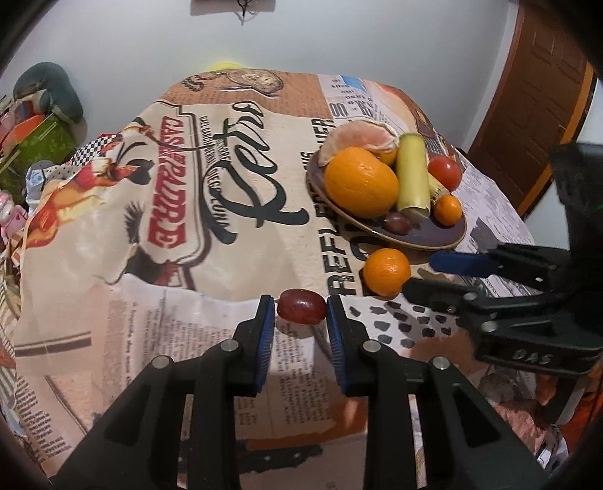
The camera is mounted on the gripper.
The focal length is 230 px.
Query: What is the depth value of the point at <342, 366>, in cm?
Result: Around 7.1 centimetres
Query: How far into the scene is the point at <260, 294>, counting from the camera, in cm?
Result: Around 16.0 centimetres
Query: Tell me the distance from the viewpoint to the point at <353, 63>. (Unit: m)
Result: Around 1.023 metres
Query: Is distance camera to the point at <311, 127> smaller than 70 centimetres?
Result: Yes
